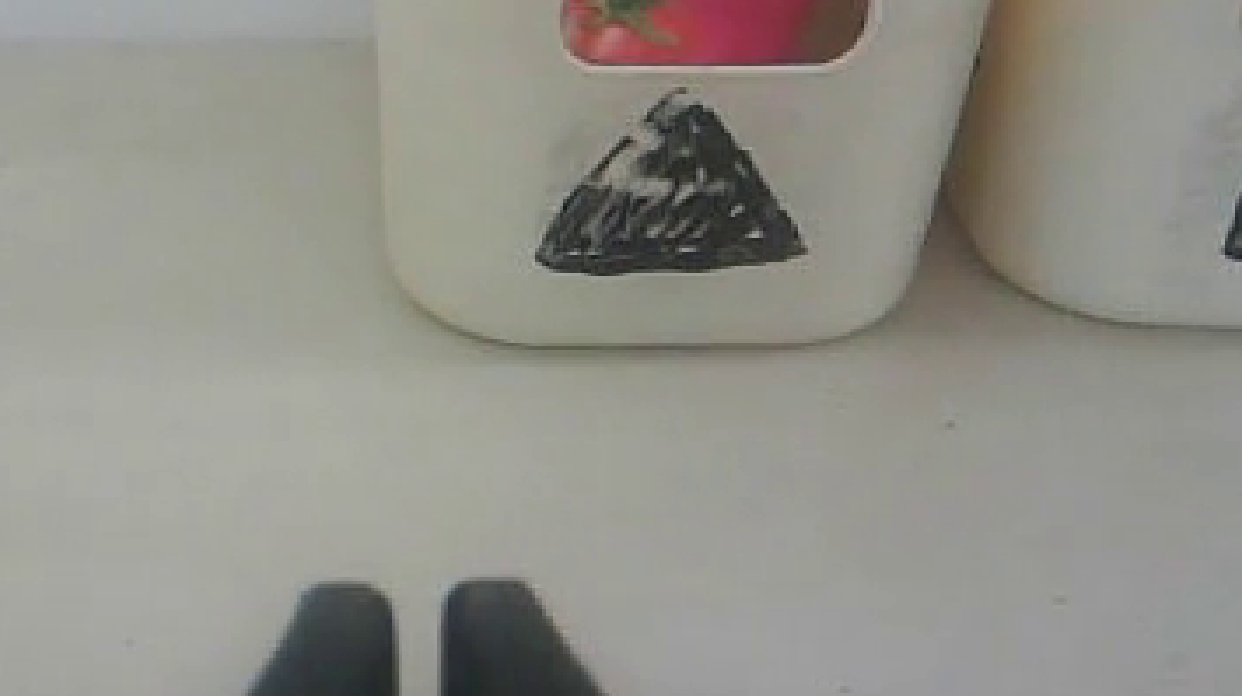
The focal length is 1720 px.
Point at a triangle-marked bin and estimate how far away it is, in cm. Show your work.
Location: (575, 201)
Endpoints: (376, 1), (988, 1)
Size in pixels = 988 − 376 = 612 px
Physical size ≈ 15.8 cm
Depth = focal length × physical size ÷ size in pixels = 1720 × 15.8 ÷ 612 = 44.4 cm
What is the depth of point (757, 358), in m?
0.50
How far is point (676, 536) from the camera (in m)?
0.43
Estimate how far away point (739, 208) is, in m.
0.46
